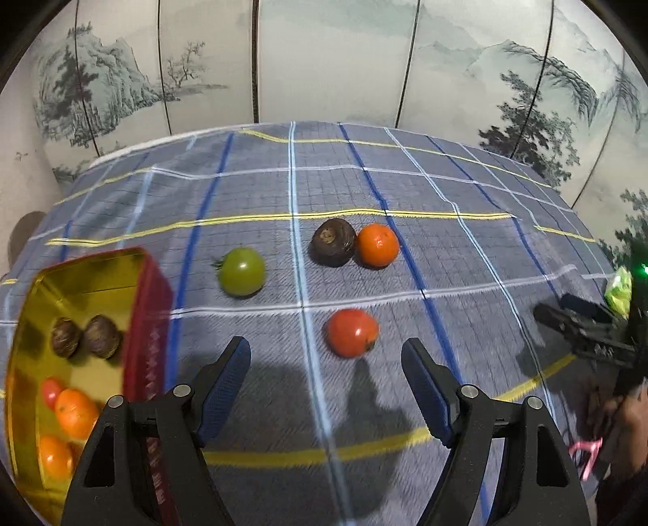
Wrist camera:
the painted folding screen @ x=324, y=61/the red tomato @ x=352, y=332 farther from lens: The painted folding screen.
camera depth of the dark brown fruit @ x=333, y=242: 20 cm.
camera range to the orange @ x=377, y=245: 20 cm.
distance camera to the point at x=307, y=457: 12 cm.
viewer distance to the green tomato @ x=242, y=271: 17 cm.
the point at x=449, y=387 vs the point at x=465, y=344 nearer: The point at x=449, y=387.
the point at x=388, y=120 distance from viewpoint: 74 cm.
